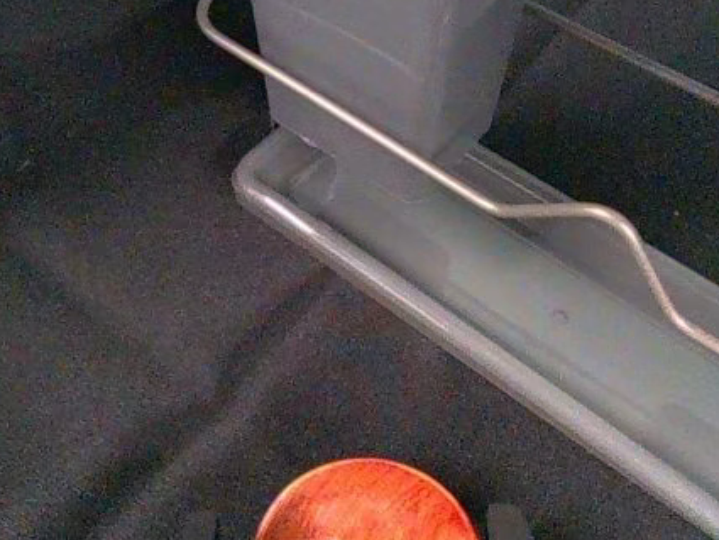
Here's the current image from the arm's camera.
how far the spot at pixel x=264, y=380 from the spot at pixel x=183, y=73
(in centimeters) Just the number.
13.7
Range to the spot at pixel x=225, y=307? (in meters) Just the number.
0.227
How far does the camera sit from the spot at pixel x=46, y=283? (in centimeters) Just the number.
22.9
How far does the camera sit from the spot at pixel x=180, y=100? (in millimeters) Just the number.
267
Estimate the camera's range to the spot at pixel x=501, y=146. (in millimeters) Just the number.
264
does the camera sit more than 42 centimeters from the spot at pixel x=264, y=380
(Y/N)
N
